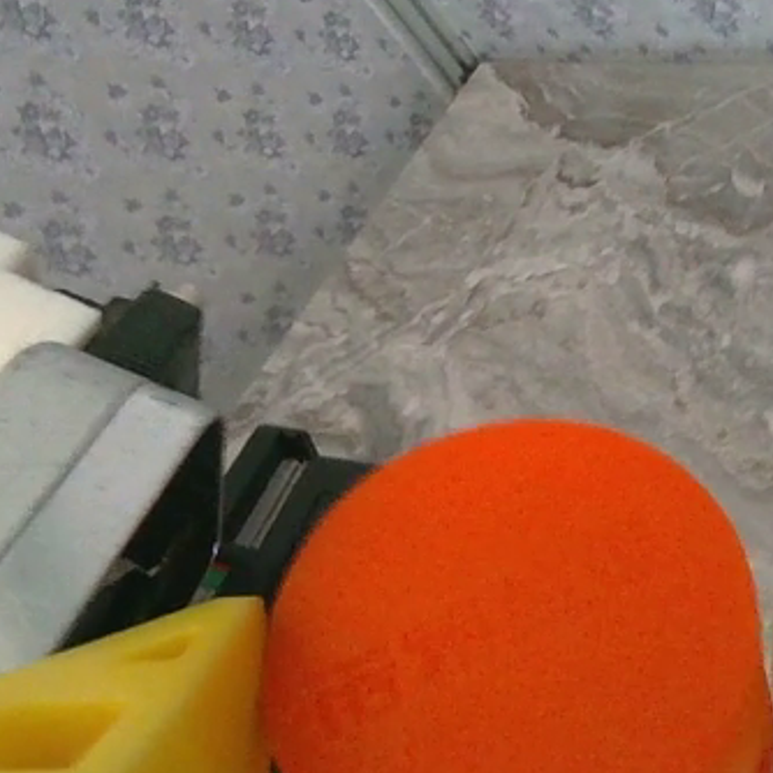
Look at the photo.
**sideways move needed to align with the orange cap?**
Something like 0.1 cm left.

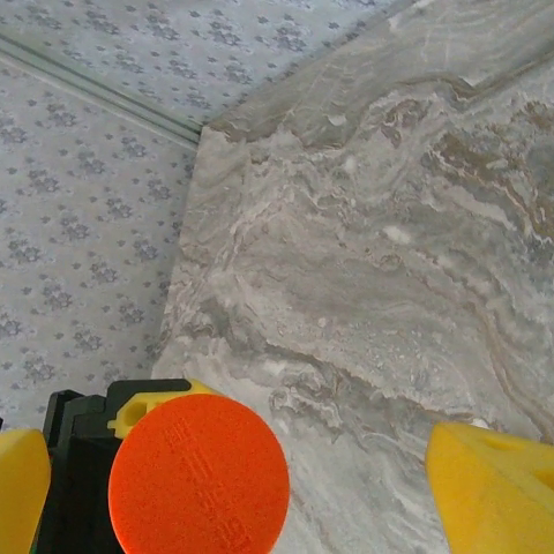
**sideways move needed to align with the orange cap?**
Something like 1.0 cm left.

